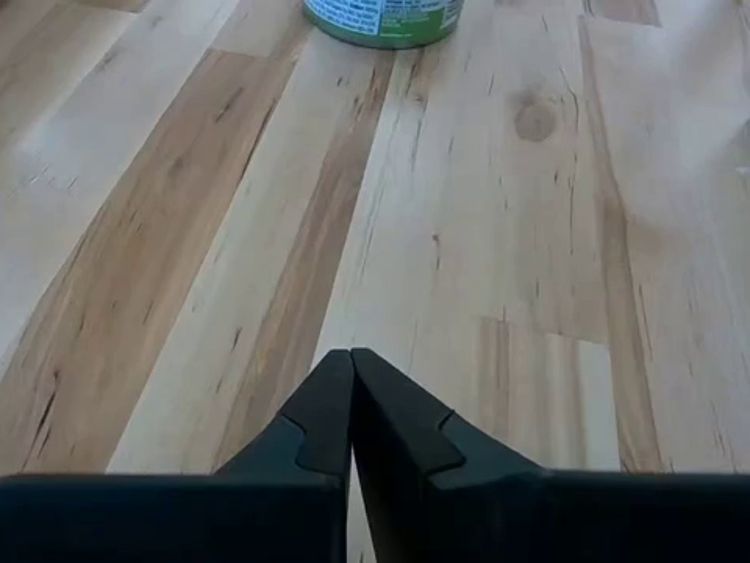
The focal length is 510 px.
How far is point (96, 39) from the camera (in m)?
0.240
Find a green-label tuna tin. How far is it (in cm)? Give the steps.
Pixel: (383, 24)
Edges: (316, 24), (457, 24)
Size in the image = 457 − 316 = 141 px
Real size ≈ 6.8 cm
Depth = focal length × real size ÷ size in the image = 510 × 6.8 ÷ 141 = 24.6 cm
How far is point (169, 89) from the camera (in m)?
0.220
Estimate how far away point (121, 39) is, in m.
0.241
